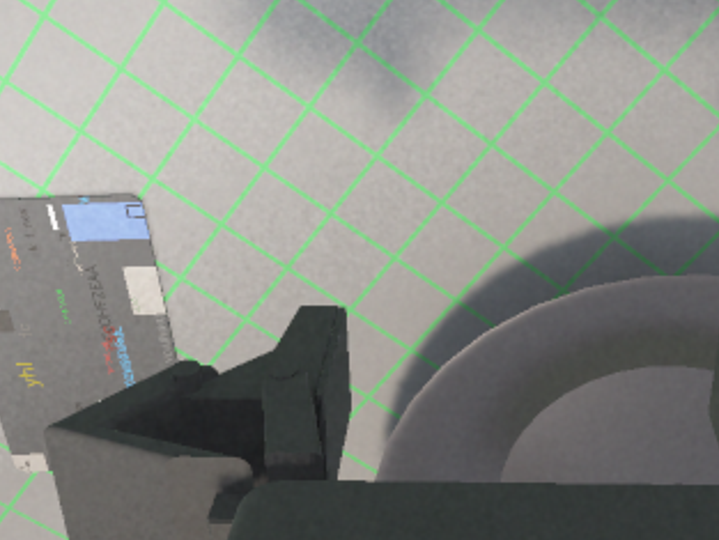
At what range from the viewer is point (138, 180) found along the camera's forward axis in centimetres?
25.3

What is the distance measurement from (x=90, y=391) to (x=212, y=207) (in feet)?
0.227

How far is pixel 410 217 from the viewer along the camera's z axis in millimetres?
248

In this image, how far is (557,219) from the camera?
24.3 centimetres

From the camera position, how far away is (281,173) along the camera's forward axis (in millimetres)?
247

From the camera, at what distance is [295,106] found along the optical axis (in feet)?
0.781

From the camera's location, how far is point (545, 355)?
24.7 cm

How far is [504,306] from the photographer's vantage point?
0.257 m

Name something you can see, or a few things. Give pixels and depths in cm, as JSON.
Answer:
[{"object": "card", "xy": [56, 304], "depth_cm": 27.3}]

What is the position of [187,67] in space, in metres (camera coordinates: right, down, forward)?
(-0.040, -0.048, 0.237)

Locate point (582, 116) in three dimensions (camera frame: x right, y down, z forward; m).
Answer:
(0.053, -0.037, 0.229)

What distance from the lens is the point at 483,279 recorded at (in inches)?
9.98
